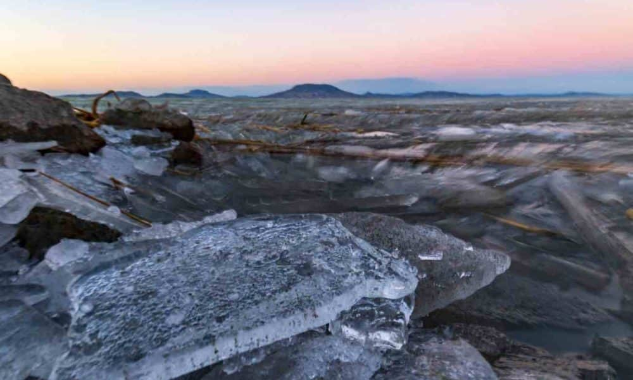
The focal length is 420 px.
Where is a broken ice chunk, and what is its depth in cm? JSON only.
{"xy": [433, 273], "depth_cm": 68.7}
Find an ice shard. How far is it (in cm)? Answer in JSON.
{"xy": [178, 227], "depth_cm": 78.2}
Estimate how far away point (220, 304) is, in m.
0.516
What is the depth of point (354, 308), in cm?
56.4
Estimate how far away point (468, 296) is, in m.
0.684
